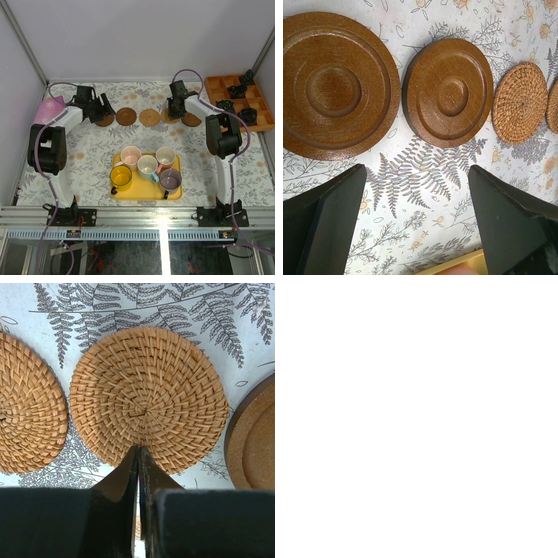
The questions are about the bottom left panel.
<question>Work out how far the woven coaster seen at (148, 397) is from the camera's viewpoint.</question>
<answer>13.6 cm</answer>
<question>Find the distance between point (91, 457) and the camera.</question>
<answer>16.7 cm</answer>
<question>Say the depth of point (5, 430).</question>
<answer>16.3 cm</answer>
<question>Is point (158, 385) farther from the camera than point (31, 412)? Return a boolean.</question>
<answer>false</answer>
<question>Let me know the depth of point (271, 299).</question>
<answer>11.4 cm</answer>
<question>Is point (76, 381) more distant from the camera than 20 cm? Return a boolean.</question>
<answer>false</answer>
